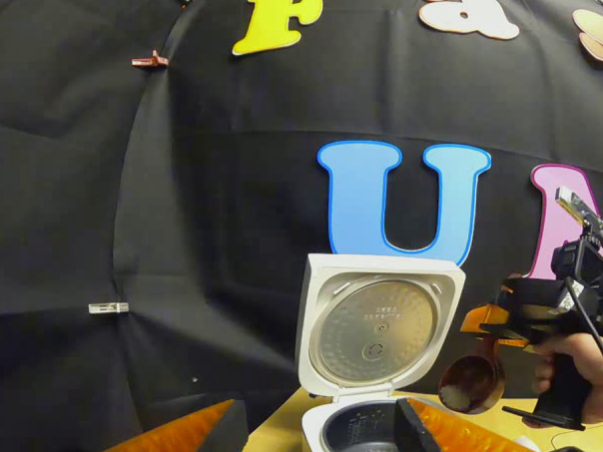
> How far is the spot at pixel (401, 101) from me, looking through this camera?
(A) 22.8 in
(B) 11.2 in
(A) 22.8 in
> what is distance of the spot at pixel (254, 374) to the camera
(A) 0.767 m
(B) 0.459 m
(A) 0.767 m
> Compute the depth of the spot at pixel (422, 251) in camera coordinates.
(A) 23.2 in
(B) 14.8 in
(A) 23.2 in
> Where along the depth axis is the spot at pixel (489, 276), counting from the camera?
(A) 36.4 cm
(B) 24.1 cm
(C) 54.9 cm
(C) 54.9 cm
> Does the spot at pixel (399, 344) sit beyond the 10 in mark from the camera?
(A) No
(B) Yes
(B) Yes
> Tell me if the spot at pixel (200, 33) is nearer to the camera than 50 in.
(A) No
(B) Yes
(B) Yes
